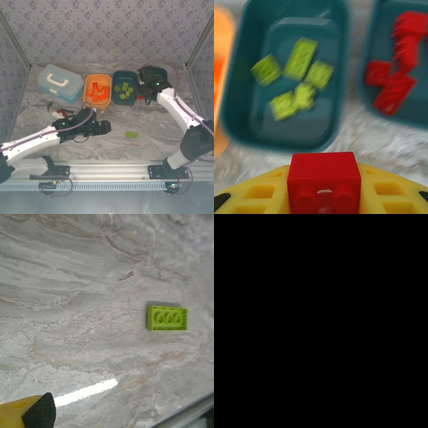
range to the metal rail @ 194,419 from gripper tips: 29 cm
